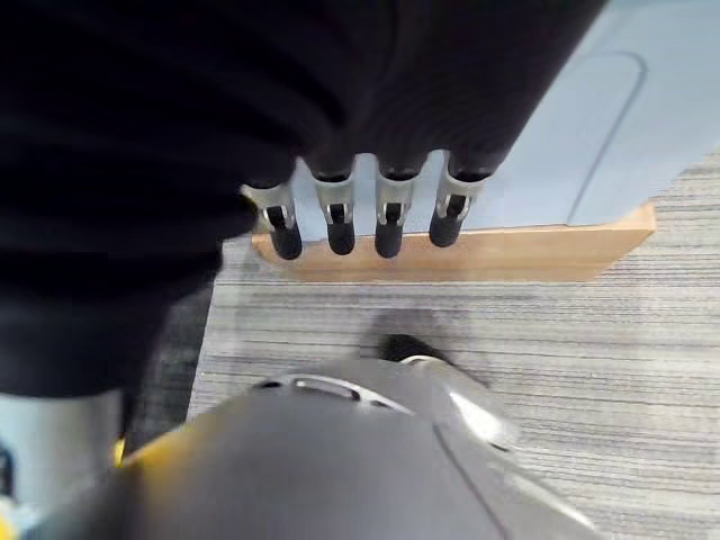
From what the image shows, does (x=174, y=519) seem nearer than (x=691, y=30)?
Yes

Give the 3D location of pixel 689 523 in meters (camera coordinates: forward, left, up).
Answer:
(0.445, -0.447, -0.304)

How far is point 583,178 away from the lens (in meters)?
0.313

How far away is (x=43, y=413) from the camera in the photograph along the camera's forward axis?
0.422 ft

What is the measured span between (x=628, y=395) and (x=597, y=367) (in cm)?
5.2

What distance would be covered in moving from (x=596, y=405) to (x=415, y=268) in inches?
12.85

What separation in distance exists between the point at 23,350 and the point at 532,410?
592 mm

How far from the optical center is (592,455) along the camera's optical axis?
1.634 ft

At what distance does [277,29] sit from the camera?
78 mm

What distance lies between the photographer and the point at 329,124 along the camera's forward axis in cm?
8.5

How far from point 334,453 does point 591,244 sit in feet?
1.452

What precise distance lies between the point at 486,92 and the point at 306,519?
138 millimetres

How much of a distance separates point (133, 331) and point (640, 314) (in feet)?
2.192

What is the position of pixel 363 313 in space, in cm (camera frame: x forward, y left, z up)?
(63.7, -3.9, -4.6)

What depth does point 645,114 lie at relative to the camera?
23.4 centimetres

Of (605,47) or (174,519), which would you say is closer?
(174,519)

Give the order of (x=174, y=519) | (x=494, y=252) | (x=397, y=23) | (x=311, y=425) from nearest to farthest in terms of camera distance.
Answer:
(x=397, y=23), (x=174, y=519), (x=311, y=425), (x=494, y=252)

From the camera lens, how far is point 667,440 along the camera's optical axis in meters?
0.480

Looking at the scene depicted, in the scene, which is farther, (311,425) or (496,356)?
(496,356)

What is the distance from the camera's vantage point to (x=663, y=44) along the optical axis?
0.184 m

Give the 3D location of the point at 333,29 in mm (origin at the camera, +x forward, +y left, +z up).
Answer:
(77, 2, 56)

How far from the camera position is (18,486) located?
0.135m

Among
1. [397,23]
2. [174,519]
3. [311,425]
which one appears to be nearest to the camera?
[397,23]
